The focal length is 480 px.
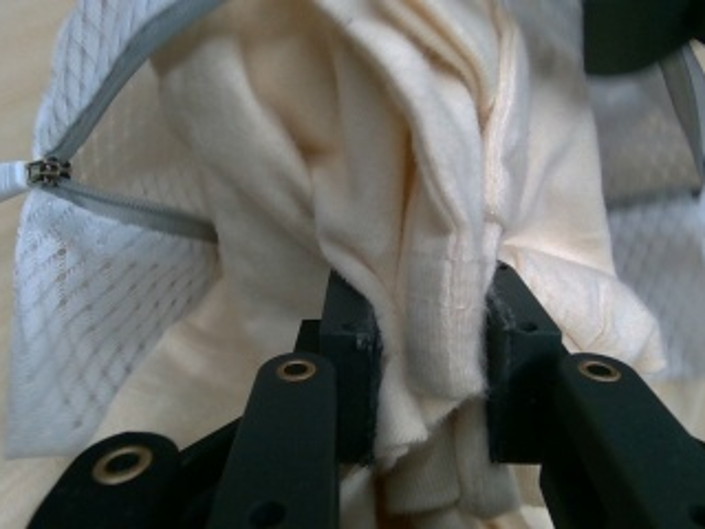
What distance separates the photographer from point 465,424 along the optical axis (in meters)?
0.078

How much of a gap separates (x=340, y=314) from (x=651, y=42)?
88 mm

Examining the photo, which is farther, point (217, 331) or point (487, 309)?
point (217, 331)

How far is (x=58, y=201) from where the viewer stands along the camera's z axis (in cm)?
11.0

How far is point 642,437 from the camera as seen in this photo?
5.1 centimetres

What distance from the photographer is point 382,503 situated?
0.084 meters

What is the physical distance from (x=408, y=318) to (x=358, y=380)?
0.54 inches

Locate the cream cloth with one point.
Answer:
(428,199)

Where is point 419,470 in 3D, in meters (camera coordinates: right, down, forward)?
(0.012, 0.036, 0.082)

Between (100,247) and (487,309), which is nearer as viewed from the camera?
(487,309)

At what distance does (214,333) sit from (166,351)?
0.046 feet

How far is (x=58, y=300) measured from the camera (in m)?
0.115

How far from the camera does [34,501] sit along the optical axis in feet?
0.445

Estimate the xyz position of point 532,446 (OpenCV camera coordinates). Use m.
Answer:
(0.028, 0.028, 0.072)

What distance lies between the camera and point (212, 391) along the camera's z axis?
136mm

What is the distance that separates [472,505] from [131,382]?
3.83 inches

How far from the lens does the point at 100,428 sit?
126 millimetres

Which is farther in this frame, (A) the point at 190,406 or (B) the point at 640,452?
(A) the point at 190,406
